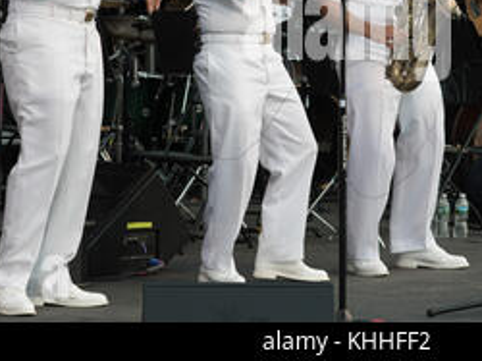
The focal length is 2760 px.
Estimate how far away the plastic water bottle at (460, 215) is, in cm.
1624.9
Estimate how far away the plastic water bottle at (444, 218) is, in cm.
1637.7
